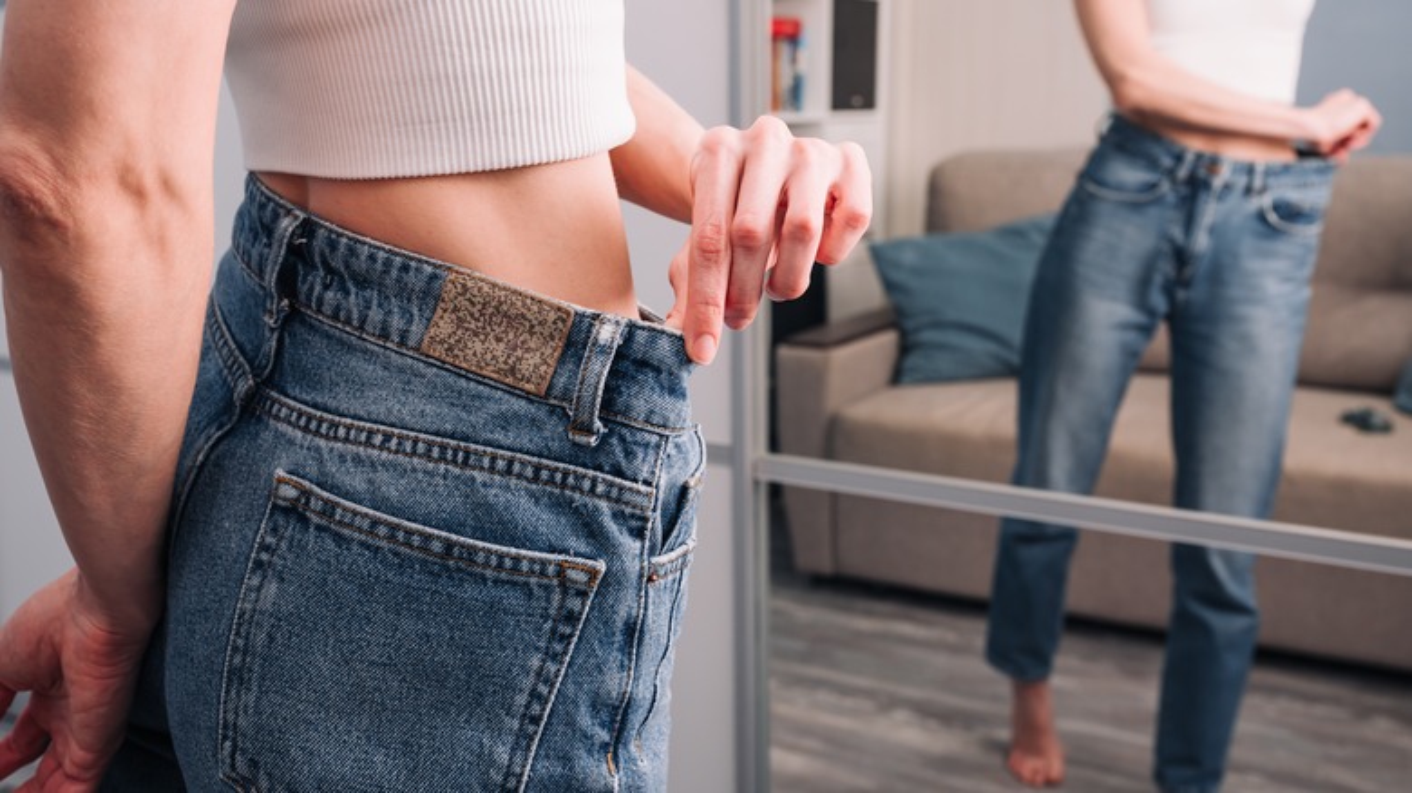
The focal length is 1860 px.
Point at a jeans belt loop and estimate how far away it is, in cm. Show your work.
Location: (594, 379)
Edges: (580, 444), (610, 314)
Size in pixels = √((610 - 580)² + (444 - 314)²) = 133 px
Actual size ≈ 5.7 cm
Distance from the camera = focal length · actual size / size in pixels = 1860 · 5.7 / 133 = 79.7 cm
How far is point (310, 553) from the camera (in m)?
0.798
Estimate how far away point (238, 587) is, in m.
0.810
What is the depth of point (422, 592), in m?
0.793
